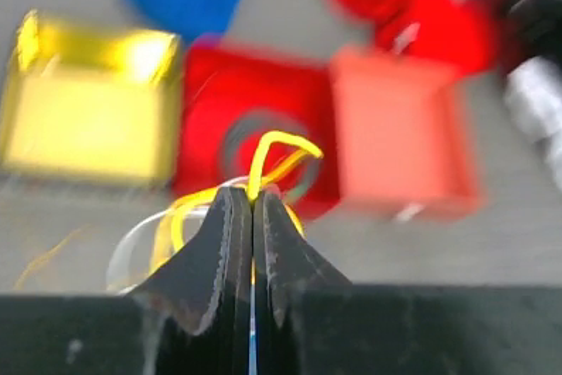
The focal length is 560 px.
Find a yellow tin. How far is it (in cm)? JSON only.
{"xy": [89, 99], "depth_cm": 61.3}
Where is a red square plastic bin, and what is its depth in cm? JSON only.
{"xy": [231, 81], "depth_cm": 68.6}
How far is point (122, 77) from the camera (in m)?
0.637
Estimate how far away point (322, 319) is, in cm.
3.3
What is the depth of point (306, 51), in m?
0.756
